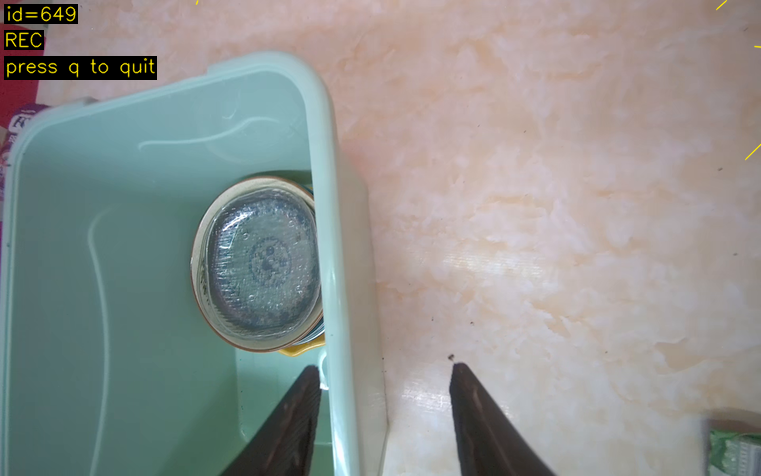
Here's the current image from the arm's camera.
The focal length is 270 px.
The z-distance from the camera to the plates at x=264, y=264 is 31.1 cm.
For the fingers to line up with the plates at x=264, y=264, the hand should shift 13.8 cm to the left.
